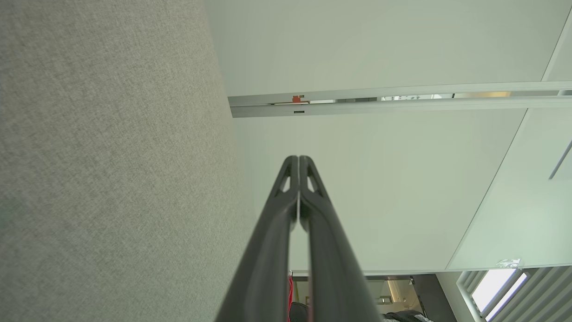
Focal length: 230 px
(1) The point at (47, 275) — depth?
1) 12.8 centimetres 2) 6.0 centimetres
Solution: 1) 12.8 centimetres
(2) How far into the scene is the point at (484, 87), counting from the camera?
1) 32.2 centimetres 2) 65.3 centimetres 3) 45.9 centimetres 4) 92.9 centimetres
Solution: 2) 65.3 centimetres
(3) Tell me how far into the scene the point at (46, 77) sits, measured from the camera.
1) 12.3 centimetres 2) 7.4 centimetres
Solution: 1) 12.3 centimetres
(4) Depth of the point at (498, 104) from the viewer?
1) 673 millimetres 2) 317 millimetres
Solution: 1) 673 millimetres
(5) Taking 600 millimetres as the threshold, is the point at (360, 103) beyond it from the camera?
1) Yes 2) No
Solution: 1) Yes
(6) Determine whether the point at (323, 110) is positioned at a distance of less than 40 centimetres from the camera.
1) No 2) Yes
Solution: 1) No
